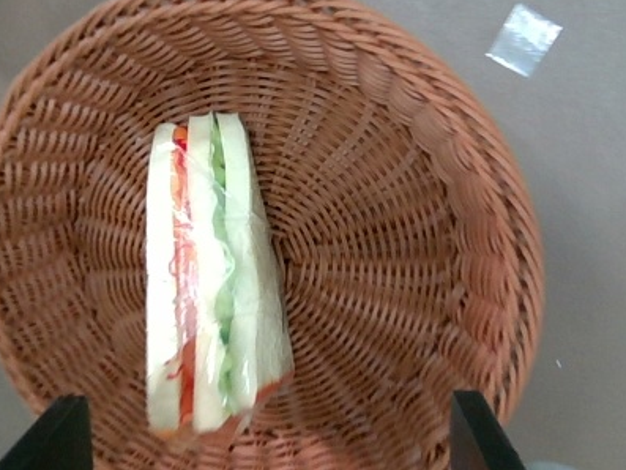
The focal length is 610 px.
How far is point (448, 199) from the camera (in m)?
0.318
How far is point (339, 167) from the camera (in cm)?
33.1
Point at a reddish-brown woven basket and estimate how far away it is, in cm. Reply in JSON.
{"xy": [417, 185], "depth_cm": 32.3}
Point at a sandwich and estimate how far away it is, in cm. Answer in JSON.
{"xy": [208, 272], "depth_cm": 26.5}
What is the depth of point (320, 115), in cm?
32.7
